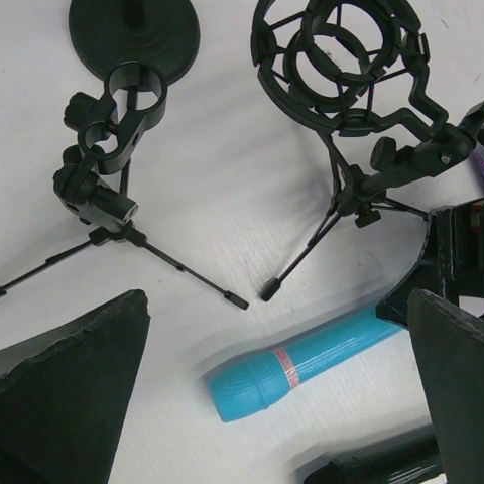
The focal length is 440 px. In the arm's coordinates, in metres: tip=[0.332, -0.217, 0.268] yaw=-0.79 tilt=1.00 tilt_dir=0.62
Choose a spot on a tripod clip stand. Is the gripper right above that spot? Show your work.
Tripod clip stand: at (99, 192)
Spot straight below the gripper: (213, 295)
Gap right in the image ≈ -0.069 m
Gap up in the image ≈ 0.047 m
Image right, in the arm's axes = (cos(yaw), sin(yaw)) = (cos(-0.79), sin(-0.79)) = (0.704, -0.710)
Image up, in the arm's axes = (-sin(yaw), cos(yaw)) = (0.710, 0.704)
Move = gap right · image right + gap up · image up = -0.069 · (0.704, -0.710) + 0.047 · (0.710, 0.704) = (-0.015, 0.082) m
Goal = tip + move = (0.332, -0.217) + (-0.015, 0.082) = (0.317, -0.135) m
Length of the move = √((-0.015)² + 0.082²) = 0.083 m
Lined up (within 0.02 m)? 0.083 ≥ 0.02, so no
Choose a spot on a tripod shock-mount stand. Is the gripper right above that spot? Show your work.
Tripod shock-mount stand: at (386, 155)
Spot straight below the gripper: (213, 295)
Gap right in the image ≈ 0.087 m
Gap up in the image ≈ 0.087 m
Image right, in the arm's axes = (cos(yaw), sin(yaw)) = (cos(-0.79), sin(-0.79)) = (0.704, -0.710)
Image up, in the arm's axes = (-sin(yaw), cos(yaw)) = (0.710, 0.704)
Move = gap right · image right + gap up · image up = 0.087 · (0.704, -0.710) + 0.087 · (0.710, 0.704) = (0.123, -0.001) m
Goal = tip + move = (0.332, -0.217) + (0.123, -0.001) = (0.455, -0.218) m
Length of the move = √(0.123² + (-0.001)²) = 0.123 m
Lined up (within 0.02 m)? 0.123 ≥ 0.02, so no
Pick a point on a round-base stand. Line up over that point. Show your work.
Round-base stand: at (135, 25)
Spot straight below the gripper: (213, 295)
Gap right in the image ≈ -0.075 m
Gap up in the image ≈ 0.229 m
Image right, in the arm's axes = (cos(yaw), sin(yaw)) = (cos(-0.79), sin(-0.79)) = (0.704, -0.710)
Image up, in the arm's axes = (-sin(yaw), cos(yaw)) = (0.710, 0.704)
Move = gap right · image right + gap up · image up = -0.075 · (0.704, -0.710) + 0.229 · (0.710, 0.704) = (0.110, 0.214) m
Goal = tip + move = (0.332, -0.217) + (0.110, 0.214) = (0.442, -0.003) m
Length of the move = √(0.110² + 0.214²) = 0.241 m
Lined up before moving (within 0.02 m)? 0.241 ≥ 0.02, so no
